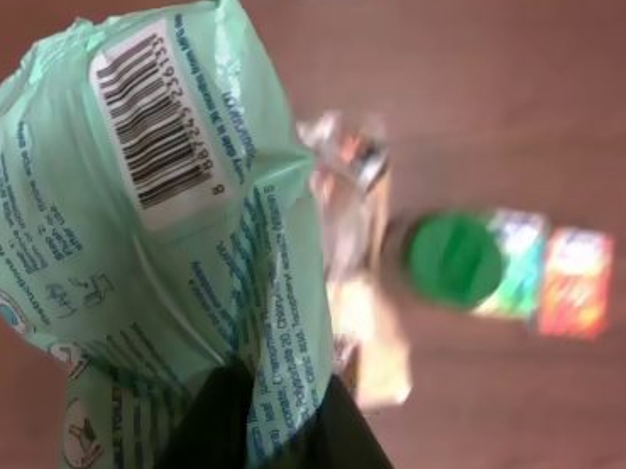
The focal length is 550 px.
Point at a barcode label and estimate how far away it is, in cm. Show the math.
Position in the image: (176, 180)
Edge pixels: (121, 42), (189, 214)
Size in the image = sqrt((189 - 121)^2 + (214 - 42)^2) = 185 px
Physical size ≈ 3.0 cm
Depth = focal length * physical size / size in the image = 550 * 3.0 / 185 = 8.9 cm
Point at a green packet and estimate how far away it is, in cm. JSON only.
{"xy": [109, 197], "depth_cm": 9.3}
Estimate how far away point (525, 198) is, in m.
0.454
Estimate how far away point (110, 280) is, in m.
0.099
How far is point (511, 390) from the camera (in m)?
0.446
